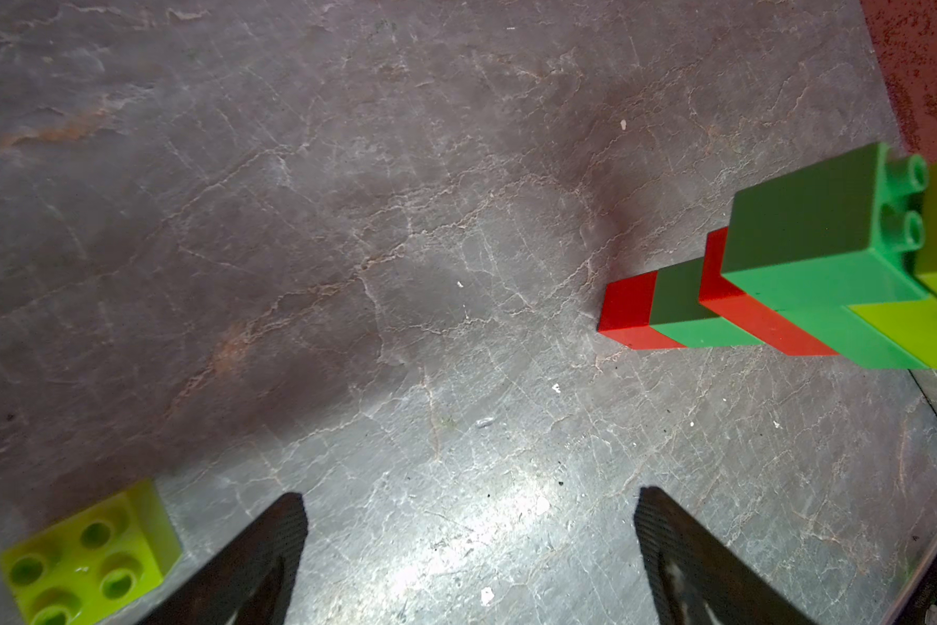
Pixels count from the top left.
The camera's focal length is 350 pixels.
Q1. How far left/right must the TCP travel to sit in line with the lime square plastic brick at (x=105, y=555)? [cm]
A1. left 11.6 cm

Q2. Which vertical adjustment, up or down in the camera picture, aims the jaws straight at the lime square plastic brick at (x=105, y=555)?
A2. down

